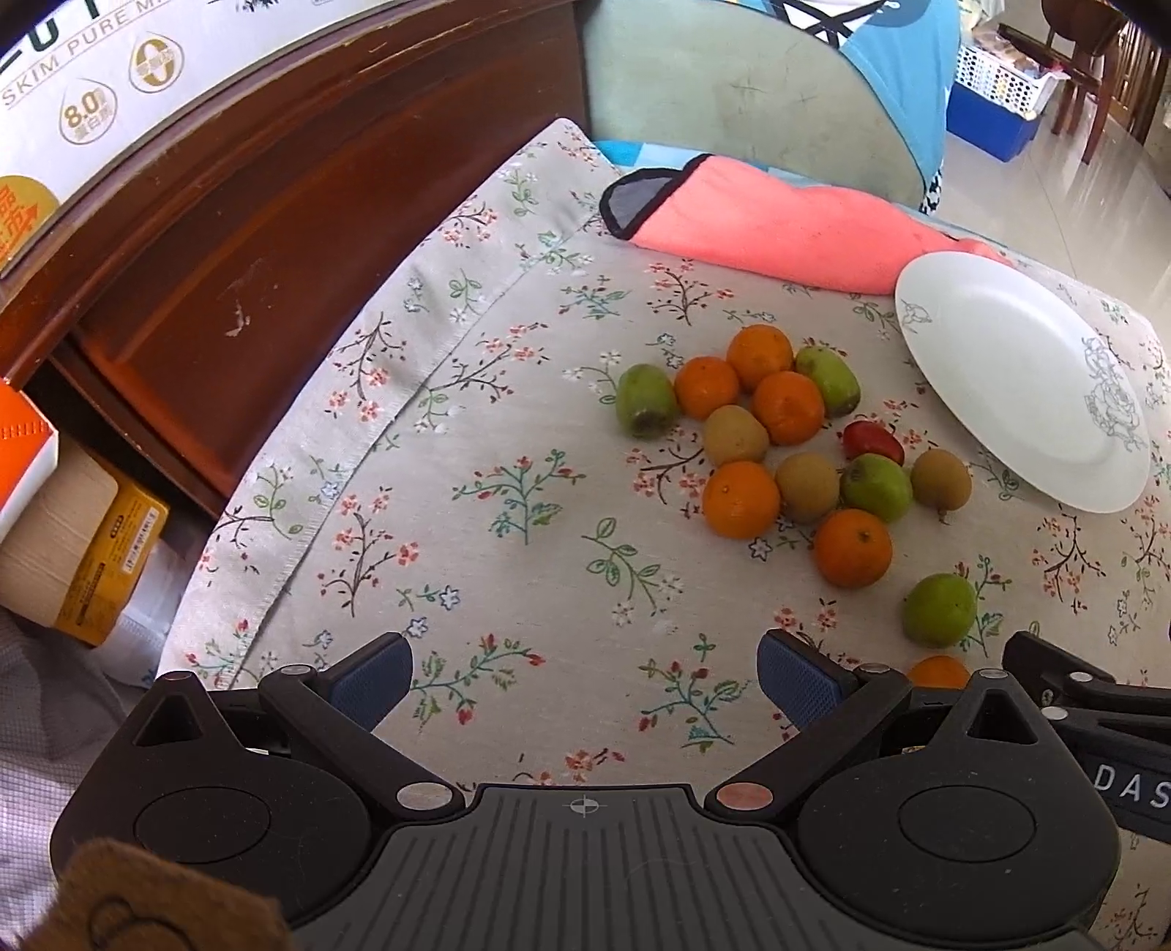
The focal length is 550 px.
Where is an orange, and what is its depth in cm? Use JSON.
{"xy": [741, 497], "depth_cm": 20.5}
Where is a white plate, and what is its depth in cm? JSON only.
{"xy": [1026, 374], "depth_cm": 24.8}
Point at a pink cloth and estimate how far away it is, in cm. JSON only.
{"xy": [733, 216], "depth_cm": 29.5}
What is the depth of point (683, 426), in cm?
25.0
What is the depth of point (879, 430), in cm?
22.1
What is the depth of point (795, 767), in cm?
6.5
